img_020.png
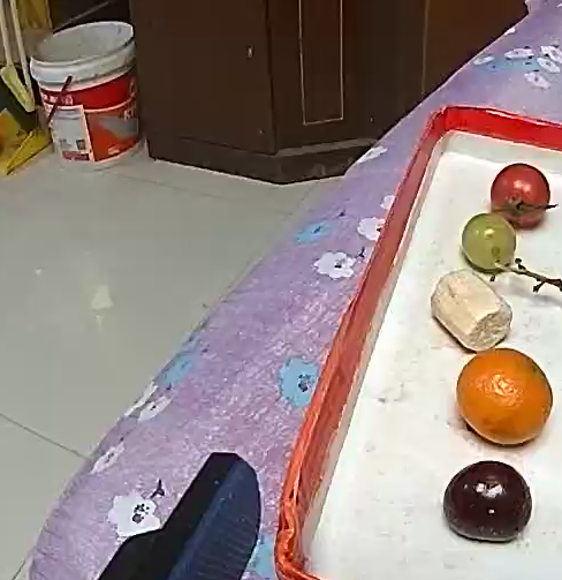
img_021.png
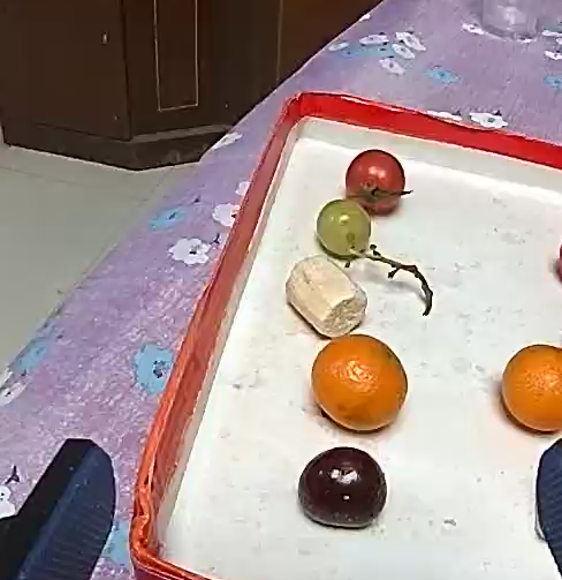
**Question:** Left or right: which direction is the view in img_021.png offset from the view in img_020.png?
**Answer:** right

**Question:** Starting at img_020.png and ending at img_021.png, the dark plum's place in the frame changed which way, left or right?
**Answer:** left

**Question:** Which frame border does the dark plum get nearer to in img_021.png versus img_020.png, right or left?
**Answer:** left

